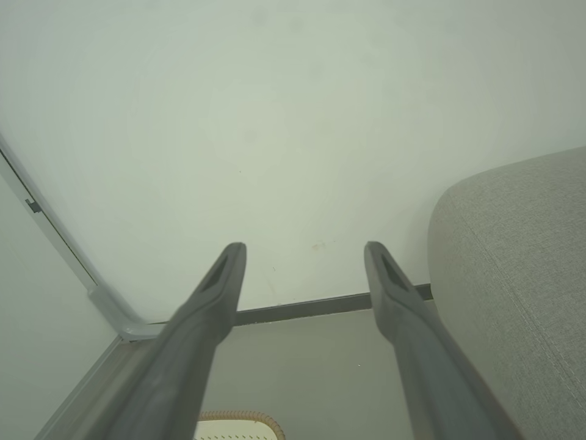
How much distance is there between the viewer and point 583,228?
0.262 m

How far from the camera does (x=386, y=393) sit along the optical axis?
0.530 meters

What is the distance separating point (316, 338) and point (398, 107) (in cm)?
54.0

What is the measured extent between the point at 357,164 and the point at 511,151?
27.6 centimetres

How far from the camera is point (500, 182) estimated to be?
406 millimetres

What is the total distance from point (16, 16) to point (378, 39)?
650mm

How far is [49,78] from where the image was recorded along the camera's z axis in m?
0.613

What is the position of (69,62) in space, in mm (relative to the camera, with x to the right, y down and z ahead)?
(-420, -296, 590)

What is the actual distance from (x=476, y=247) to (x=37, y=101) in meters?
0.852

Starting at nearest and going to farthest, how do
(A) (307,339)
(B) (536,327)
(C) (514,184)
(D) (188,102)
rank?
(B) (536,327) < (C) (514,184) < (D) (188,102) < (A) (307,339)

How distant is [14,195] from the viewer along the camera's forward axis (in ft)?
2.335

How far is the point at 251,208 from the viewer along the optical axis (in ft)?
2.187

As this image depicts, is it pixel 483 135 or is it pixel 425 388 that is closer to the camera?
pixel 425 388

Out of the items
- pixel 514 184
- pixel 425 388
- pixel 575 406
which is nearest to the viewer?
pixel 425 388

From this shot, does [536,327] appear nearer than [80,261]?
Yes

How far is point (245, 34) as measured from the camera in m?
0.513

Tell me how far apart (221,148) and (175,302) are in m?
0.484

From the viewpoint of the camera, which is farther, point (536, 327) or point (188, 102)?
point (188, 102)

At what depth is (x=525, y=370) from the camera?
0.215 meters

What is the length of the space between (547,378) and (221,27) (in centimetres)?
62.3

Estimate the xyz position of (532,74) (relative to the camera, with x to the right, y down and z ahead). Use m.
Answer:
(0.380, -0.234, 0.446)

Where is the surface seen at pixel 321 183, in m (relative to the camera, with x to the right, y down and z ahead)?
(0.059, -0.074, 0.608)

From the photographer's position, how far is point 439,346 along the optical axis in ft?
0.211
